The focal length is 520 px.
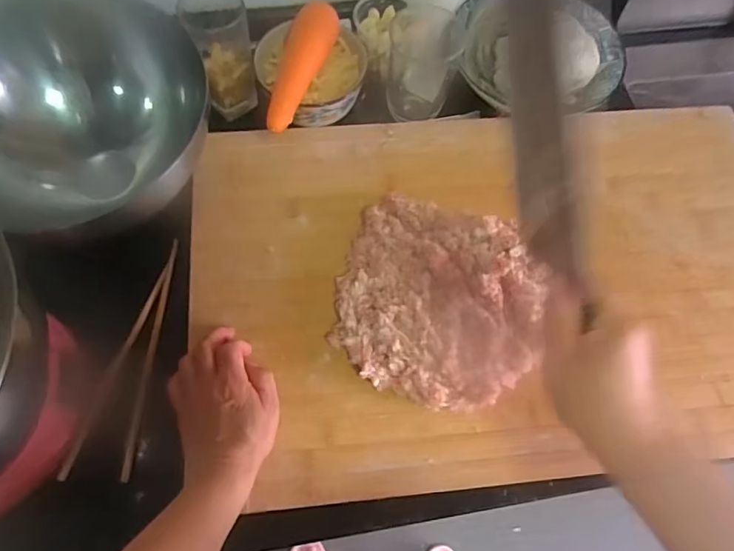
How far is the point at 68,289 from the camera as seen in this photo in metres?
0.639

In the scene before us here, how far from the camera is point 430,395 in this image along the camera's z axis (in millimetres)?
477

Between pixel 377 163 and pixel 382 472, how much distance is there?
32.4 centimetres

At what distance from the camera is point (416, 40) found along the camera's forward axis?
2.015 feet

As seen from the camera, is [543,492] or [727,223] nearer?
[543,492]

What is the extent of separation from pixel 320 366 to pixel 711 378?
0.375 meters

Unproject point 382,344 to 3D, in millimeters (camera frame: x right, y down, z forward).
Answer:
(14, 64, 487)

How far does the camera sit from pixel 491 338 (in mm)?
491

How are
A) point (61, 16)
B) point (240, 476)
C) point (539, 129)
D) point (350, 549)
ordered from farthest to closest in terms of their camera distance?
1. point (350, 549)
2. point (61, 16)
3. point (240, 476)
4. point (539, 129)

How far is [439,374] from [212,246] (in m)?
0.259

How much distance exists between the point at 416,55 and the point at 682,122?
12.36 inches

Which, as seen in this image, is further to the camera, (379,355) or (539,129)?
(379,355)

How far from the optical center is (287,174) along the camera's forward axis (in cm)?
57.2

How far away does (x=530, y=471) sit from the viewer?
1.558 feet

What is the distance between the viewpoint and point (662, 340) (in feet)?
1.709

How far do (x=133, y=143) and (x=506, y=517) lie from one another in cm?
103.7

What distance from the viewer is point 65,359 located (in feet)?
1.565

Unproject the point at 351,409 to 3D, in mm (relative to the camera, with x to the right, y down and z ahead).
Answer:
(-14, 123, 482)

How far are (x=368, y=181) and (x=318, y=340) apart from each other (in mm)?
187

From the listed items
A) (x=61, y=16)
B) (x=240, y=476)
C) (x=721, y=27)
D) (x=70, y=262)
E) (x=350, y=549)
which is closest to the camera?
(x=240, y=476)

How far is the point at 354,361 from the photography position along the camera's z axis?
0.493 m

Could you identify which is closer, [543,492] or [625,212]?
[543,492]

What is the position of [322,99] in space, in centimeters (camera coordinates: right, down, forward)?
(-4.9, -19.2, 57.3)
